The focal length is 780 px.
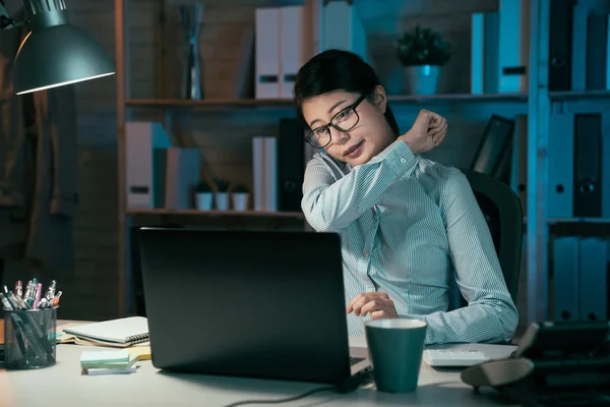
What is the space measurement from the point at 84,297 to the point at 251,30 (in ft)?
5.15

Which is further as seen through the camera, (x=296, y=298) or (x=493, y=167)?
(x=493, y=167)

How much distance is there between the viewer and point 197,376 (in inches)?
47.6

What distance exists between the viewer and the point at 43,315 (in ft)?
4.28

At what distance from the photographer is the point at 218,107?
3510mm

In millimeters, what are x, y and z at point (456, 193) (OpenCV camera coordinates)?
(336, -21, 1736)

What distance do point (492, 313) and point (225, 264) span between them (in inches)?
25.3

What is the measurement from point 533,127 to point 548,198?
275 millimetres

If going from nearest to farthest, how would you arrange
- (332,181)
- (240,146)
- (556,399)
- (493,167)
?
(556,399), (332,181), (493,167), (240,146)

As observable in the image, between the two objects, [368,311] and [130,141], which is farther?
[130,141]

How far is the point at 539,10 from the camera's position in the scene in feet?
9.59

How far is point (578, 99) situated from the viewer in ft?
10.2

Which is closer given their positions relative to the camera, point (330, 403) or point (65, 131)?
point (330, 403)

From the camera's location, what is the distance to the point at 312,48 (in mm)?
3074

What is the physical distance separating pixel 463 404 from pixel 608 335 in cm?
21

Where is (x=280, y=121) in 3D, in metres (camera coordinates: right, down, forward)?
(-0.10, -0.33, 3.17)

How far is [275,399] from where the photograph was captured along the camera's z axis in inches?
42.5

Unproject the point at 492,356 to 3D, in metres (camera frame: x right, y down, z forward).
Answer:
(0.32, 0.26, 1.33)

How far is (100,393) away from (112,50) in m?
2.87

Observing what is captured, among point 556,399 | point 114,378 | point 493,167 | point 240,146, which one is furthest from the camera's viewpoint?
point 240,146

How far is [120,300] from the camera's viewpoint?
335 cm

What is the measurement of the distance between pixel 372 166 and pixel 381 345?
2.21 feet

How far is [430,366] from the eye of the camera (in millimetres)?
1261
